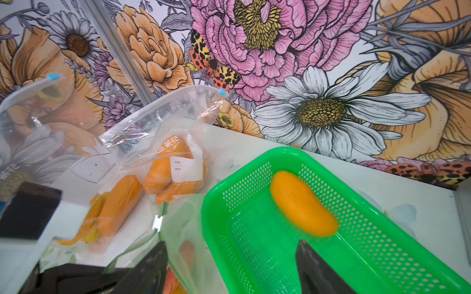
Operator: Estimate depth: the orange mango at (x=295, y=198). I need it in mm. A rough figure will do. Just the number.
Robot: 331
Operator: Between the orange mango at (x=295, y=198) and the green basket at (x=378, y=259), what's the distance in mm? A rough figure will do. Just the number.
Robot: 157
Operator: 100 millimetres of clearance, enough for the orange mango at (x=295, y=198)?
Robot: yep
